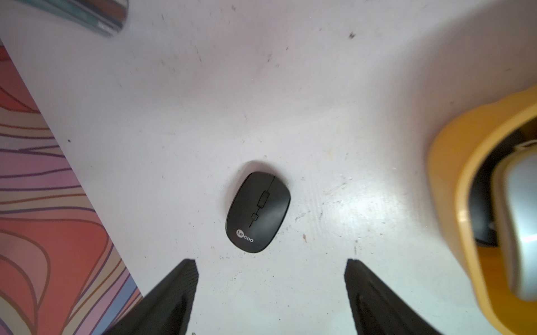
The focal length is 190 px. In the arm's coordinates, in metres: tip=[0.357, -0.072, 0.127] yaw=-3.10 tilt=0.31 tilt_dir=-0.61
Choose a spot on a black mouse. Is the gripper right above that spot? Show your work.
Black mouse: pixel (258, 210)
Where the gripper would land: (296, 183)
Gap right in the image: about -0.035 m
Gap up in the image: about -0.022 m
Image right, in the arm's axes = (cos(yaw), sin(yaw)) = (cos(-3.10), sin(-3.10)) = (-0.999, -0.042)
Image up, in the arm's axes = (-sin(yaw), cos(yaw)) = (0.042, -0.999)
Move = gap right * image right + gap up * image up = -0.035 * (-0.999, -0.042) + (-0.022) * (0.042, -0.999) = (0.034, 0.023) m
New position = tip + move = (0.357, -0.072) + (0.034, 0.023) = (0.391, -0.049) m
Length of the move = sqrt(0.034^2 + 0.023^2) = 0.041 m
Lined up (within 0.02 m)? 0.041 >= 0.02, so no
